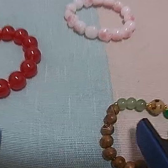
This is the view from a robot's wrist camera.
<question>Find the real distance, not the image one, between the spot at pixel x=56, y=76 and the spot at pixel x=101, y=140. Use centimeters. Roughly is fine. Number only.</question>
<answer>6</answer>
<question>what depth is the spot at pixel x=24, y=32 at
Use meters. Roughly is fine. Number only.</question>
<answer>0.16</answer>
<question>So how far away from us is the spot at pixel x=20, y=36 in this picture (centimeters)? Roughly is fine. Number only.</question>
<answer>16</answer>
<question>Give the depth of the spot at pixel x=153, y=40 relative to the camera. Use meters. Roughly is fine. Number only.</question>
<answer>0.19</answer>
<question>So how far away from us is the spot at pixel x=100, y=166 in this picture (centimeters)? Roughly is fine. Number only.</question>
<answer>12</answer>
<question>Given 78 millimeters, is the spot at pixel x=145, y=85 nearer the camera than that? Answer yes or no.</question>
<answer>no</answer>
